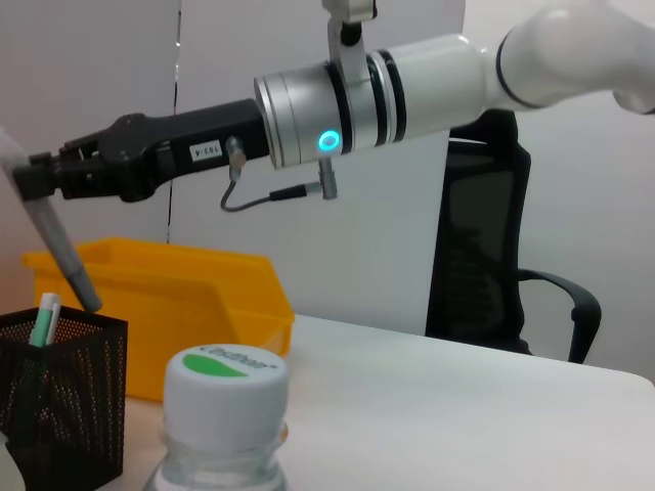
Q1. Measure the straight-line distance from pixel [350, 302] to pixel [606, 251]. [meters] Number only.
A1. 1.822

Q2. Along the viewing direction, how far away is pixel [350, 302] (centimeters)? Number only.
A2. 90.6

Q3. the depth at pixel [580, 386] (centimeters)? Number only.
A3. 69.4

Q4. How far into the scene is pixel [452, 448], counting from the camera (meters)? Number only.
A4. 0.518

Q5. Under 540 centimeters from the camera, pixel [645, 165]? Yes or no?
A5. yes

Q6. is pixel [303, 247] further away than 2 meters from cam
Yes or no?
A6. no

